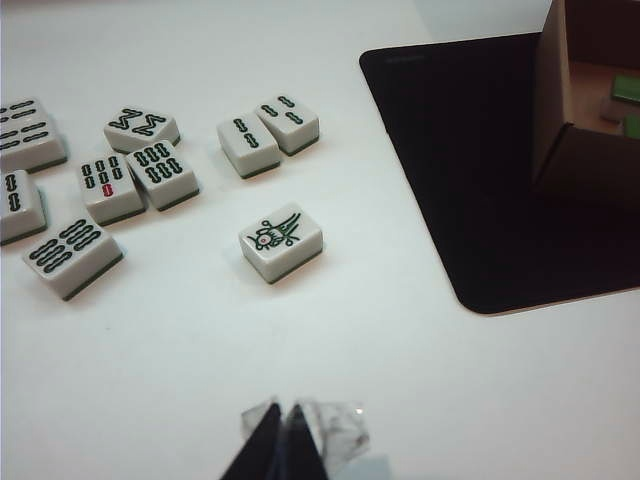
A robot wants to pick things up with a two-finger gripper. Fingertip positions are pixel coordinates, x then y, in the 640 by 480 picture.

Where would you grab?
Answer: [[19, 300], [132, 227]]

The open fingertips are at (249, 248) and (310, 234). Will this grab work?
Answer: No

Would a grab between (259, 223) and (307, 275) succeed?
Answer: Yes

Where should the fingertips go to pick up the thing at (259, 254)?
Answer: [[248, 218], [317, 281]]

